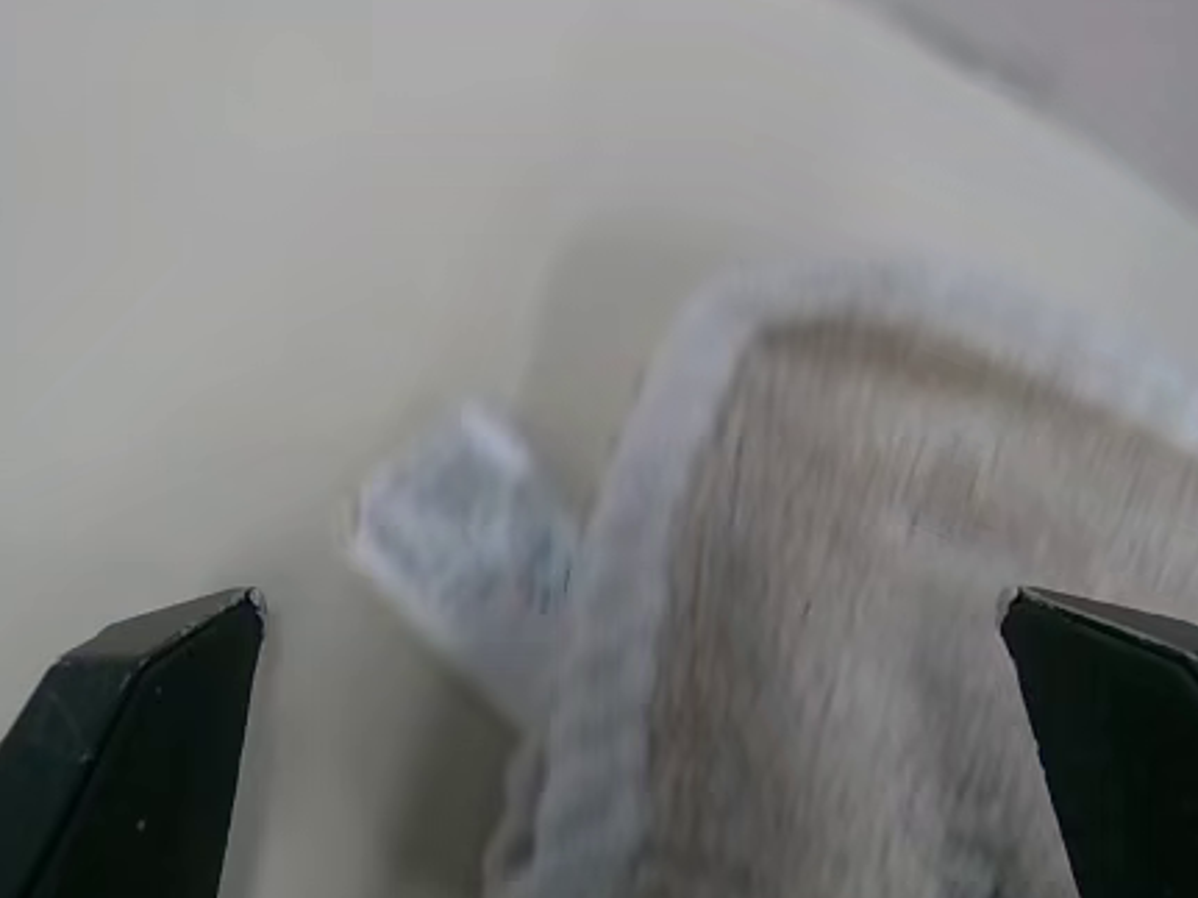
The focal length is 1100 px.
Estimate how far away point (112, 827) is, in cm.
6.9
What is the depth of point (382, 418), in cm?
13.1
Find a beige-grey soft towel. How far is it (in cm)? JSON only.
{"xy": [776, 832], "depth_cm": 10.8}
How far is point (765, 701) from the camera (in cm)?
11.5
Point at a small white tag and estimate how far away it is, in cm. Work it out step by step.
Location: (468, 535)
Edge pixels: (421, 632), (558, 494)
Span in pixels = sqrt((558 - 421)^2 + (632 - 494)^2) = 194 px
Physical span: about 2.2 cm
Distance = focal length * physical span / span in pixels = 1100 * 2.2 / 194 = 12.5 cm
